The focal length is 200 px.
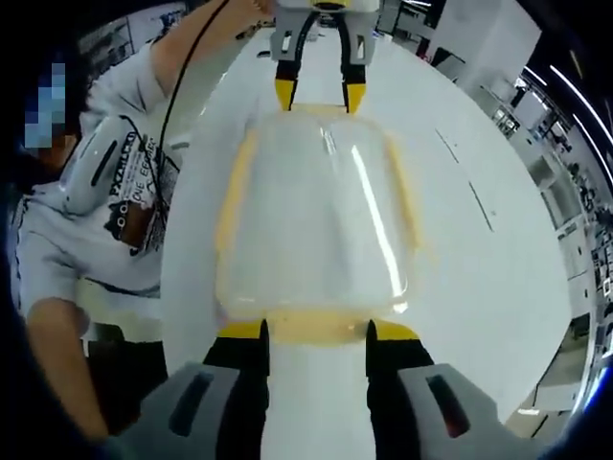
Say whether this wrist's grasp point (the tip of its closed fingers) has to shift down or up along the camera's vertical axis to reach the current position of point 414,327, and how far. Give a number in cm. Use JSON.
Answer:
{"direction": "down", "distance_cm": 6.2}

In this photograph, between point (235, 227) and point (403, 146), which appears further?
point (403, 146)

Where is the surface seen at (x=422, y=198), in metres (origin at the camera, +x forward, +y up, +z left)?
(0.296, 0.056, -0.171)

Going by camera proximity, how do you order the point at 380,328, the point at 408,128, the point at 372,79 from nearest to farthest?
the point at 380,328, the point at 408,128, the point at 372,79

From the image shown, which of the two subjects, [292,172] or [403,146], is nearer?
[292,172]

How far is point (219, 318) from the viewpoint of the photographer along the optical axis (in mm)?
195

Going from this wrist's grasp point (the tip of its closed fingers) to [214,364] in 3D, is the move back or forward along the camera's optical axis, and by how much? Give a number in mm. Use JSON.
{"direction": "back", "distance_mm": 68}

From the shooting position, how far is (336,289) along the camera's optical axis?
186 mm

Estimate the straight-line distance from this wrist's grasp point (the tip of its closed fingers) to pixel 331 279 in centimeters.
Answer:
6.3

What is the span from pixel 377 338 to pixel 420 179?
1.021 feet

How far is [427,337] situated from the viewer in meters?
0.21

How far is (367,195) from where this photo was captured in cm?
22.9

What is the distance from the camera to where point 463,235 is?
27.7 centimetres

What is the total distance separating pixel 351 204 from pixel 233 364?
0.632 ft

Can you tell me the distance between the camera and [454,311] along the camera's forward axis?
22.3 centimetres

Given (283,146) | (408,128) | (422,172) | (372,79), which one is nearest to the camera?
(283,146)

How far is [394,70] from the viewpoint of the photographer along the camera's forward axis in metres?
0.59

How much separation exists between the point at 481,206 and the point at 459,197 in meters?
0.07

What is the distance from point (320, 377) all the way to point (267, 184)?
22.4 centimetres

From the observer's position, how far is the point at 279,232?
0.663 ft

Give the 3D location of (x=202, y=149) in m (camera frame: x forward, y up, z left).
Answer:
(0.295, 0.147, 0.205)

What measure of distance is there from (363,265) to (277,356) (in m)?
0.14

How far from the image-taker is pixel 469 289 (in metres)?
0.24

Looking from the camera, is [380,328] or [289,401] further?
[289,401]

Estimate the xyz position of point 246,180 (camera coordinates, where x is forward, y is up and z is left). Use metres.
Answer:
(0.221, 0.061, 0.084)

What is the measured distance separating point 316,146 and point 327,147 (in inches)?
0.53

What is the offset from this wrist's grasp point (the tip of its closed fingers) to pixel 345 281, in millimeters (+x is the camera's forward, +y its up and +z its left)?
(63, 9, -15)
